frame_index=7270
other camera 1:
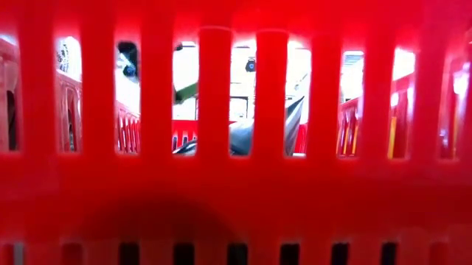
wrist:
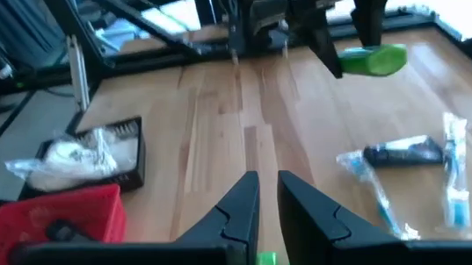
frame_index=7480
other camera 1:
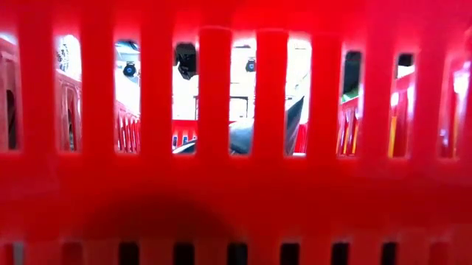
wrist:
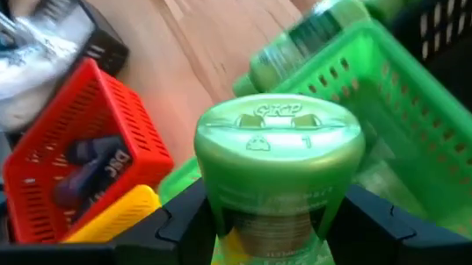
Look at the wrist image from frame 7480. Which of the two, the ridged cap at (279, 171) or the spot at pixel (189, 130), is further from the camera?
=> The farther one is the spot at pixel (189, 130).
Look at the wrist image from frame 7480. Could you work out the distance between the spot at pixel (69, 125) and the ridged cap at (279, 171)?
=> Estimated: 272 millimetres.
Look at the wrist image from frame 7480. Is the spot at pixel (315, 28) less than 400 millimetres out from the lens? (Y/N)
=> Y
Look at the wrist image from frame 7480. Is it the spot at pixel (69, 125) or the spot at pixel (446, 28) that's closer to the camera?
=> the spot at pixel (446, 28)
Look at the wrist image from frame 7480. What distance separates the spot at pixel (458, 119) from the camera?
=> 103 millimetres, roughly.
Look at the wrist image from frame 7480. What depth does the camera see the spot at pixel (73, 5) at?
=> I'd estimate 284 millimetres.
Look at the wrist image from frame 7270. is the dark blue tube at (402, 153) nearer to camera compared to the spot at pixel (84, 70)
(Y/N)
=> Y
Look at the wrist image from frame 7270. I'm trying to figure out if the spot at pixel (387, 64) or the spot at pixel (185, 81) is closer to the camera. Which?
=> the spot at pixel (387, 64)
